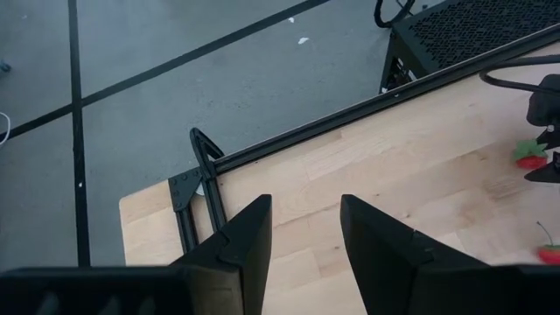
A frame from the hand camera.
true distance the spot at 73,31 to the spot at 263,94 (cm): 168.8
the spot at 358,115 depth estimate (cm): 46.1
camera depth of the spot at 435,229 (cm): 39.5
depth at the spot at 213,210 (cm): 44.8
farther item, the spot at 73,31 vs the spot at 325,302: spot at 73,31
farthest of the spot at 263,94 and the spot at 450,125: spot at 263,94
